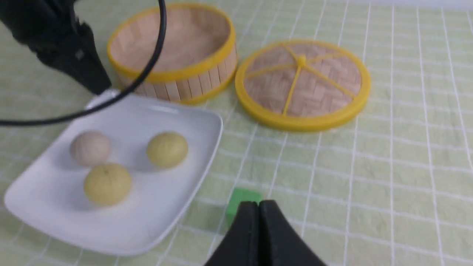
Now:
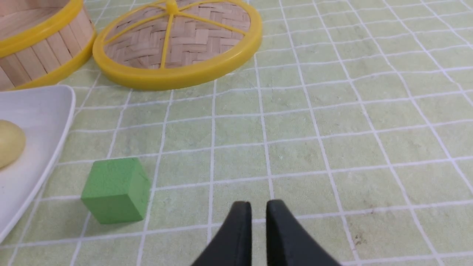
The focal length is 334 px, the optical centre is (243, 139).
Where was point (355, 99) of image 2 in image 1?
[430, 187]
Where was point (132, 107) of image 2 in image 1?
[256, 140]
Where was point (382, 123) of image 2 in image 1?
[444, 215]
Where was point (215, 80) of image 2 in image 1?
[320, 133]
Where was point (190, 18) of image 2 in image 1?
[313, 73]
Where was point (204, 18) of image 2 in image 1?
[324, 75]
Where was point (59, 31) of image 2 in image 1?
[217, 64]
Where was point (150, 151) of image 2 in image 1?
[265, 182]
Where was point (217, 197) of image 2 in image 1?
[306, 235]
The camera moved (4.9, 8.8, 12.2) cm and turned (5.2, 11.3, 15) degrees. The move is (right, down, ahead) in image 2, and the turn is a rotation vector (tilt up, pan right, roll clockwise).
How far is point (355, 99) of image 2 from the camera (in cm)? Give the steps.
Same point in image 1: (430, 187)
Lens distortion: small
Without the rotation = (430, 187) rotated by (-5.2, -11.3, -15) degrees = (362, 174)
Disparity in y = 174 - 99 = 75 px
Pixels from centre = 174 - 139 = 35 px
Depth = (focal length × move down - pixels from centre × move ahead) / disparity = (334 × 8.8 - 35 × 12.2) / 75 = (2939.2 - 427) / 75 = 2512.2 / 75 = 33.5 cm
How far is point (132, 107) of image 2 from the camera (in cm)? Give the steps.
Same point in image 1: (256, 140)
Lens distortion: small
Without the rotation = (256, 140) rotated by (-5.2, -11.3, -15) degrees = (194, 176)
Disparity in y = 176 - 107 = 69 px
Pixels from centre = 176 - 139 = 37 px
Depth = (focal length × move down - pixels from centre × move ahead) / disparity = (334 × 8.8 - 37 × 12.2) / 69 = (2939.2 - 451.4) / 69 = 2487.8 / 69 = 36.1 cm
